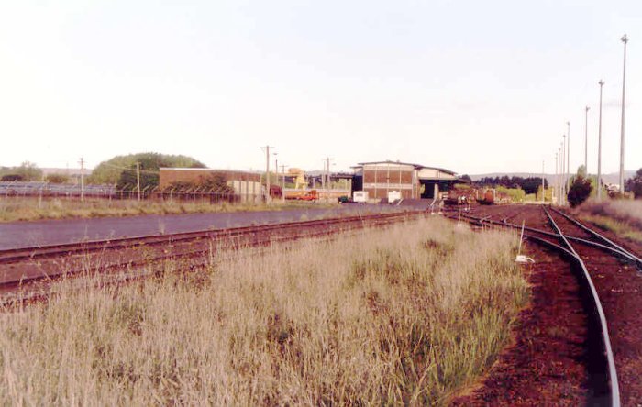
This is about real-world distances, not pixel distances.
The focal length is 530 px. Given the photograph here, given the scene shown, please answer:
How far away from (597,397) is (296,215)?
115 ft

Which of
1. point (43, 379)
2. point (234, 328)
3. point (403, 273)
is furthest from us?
point (403, 273)

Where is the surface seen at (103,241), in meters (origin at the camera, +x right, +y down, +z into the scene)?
(-6.32, 1.11, 15.29)

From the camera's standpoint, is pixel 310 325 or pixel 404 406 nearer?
pixel 404 406

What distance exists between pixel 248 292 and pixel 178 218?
26.2 metres

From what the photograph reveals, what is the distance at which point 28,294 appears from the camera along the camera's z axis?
7.75m

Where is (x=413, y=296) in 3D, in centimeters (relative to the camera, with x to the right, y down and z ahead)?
(135, 136, 771)

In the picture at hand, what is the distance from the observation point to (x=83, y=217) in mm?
30625

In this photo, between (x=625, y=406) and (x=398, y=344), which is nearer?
(x=625, y=406)

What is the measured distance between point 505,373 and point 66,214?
2995 cm

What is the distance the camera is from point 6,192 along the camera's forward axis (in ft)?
107

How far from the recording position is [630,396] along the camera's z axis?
14.7 ft

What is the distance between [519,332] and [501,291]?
6.02 feet

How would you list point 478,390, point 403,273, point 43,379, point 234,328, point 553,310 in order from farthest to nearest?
point 403,273, point 553,310, point 234,328, point 478,390, point 43,379

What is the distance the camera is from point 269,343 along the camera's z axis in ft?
18.3

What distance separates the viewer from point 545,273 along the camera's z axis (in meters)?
11.9

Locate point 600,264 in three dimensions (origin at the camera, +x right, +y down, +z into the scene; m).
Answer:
(6.94, 1.52, 13.09)

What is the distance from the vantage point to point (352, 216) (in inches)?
1363

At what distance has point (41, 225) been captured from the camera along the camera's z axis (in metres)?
24.0

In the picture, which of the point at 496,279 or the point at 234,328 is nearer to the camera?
the point at 234,328

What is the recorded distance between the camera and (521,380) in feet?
16.3

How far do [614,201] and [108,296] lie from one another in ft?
134

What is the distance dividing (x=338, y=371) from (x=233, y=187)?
67.6 meters
